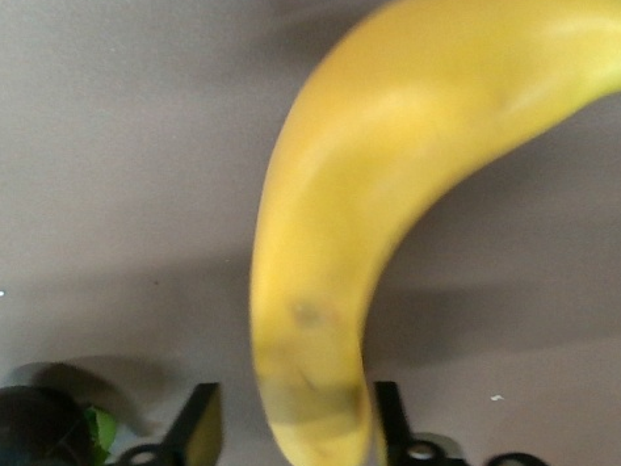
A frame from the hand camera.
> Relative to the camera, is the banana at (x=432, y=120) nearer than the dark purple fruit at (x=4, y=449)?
yes
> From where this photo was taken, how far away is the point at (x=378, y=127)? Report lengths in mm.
around 103 mm
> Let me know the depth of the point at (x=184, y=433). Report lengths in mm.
around 131 mm
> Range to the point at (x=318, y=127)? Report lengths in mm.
around 109 mm
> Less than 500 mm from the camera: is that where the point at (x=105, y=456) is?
yes
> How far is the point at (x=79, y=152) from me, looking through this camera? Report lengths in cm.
around 16.4 cm
